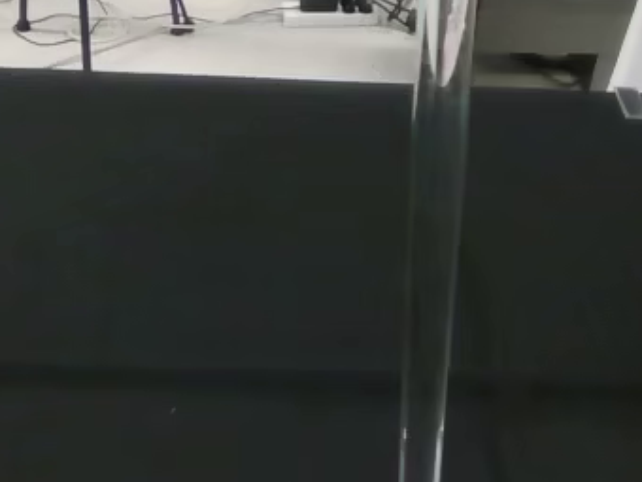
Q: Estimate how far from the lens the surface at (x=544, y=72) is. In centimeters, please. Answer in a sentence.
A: In camera coordinates, the surface at (x=544, y=72) has a depth of 247.6 cm.
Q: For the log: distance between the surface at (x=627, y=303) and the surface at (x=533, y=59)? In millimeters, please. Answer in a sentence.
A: Measured point to point, the surface at (x=627, y=303) and the surface at (x=533, y=59) are 1863 mm apart.
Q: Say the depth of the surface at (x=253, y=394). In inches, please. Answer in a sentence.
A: The surface at (x=253, y=394) lies at roughly 23.1 in from the camera.
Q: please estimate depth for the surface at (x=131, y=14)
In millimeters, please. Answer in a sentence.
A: The estimated depth of the surface at (x=131, y=14) from the camera is 2640 mm.
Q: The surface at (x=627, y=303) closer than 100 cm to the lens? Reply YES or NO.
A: YES
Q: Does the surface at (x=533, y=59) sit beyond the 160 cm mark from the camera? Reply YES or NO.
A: YES
